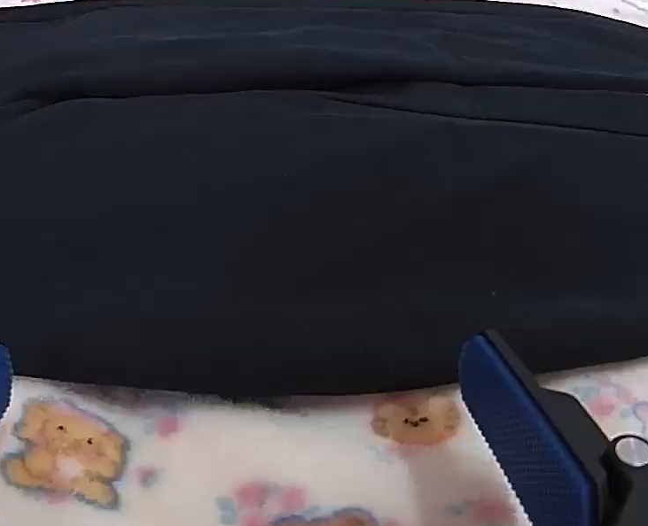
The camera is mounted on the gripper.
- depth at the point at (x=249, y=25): 37.5 centimetres
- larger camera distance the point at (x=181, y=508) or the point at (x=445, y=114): The point at (x=445, y=114)
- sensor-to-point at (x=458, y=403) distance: 13.9 centimetres
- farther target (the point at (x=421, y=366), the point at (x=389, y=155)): The point at (x=389, y=155)
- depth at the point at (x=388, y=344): 15.0 centimetres
